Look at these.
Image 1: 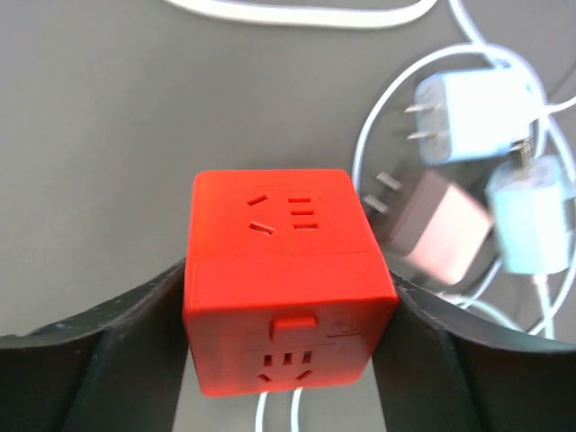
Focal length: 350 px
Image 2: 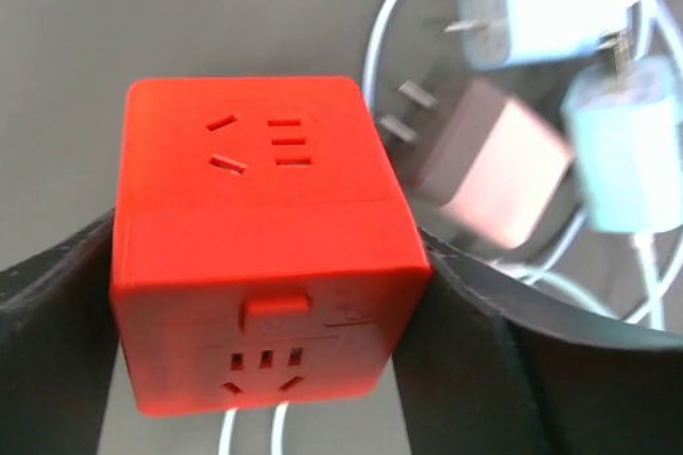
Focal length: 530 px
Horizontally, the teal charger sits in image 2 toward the right.
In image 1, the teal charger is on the right.
